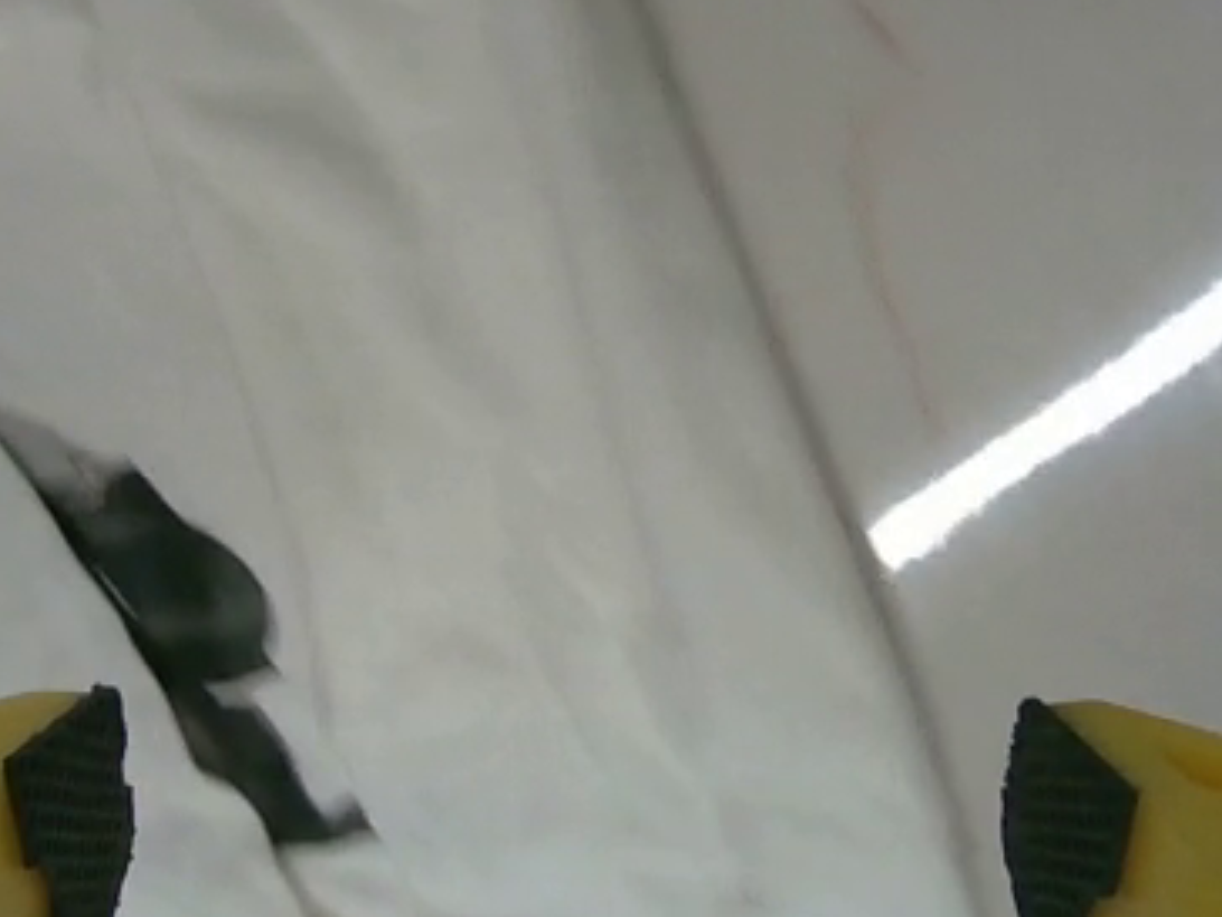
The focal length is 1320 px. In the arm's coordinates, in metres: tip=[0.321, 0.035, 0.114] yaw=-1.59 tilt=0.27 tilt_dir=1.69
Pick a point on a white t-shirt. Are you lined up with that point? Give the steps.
White t-shirt: at (360, 226)
Going straight down, the gripper lands at: (760, 202)
Gap right in the image ≈ -0.058 m
Gap up in the image ≈ -0.011 m
Image right, in the arm's axes = (cos(yaw), sin(yaw)) = (cos(-1.59), sin(-1.59)) = (-0.019, -1.000)
Image up, in the arm's axes = (-sin(yaw), cos(yaw)) = (1.000, -0.019)
Move = gap right × image right + gap up × image up = -0.058 × (-0.019, -1.000) + (-0.011) × (1.000, -0.019) = (-0.010, 0.058) m
Target = tip + move = (0.321, 0.035) + (-0.010, 0.058) = (0.311, 0.093) m
Distance to move = √((-0.010)² + 0.058²) = 0.059 m
Lined up (within 0.02 m)? 0.059 ≥ 0.02, so no
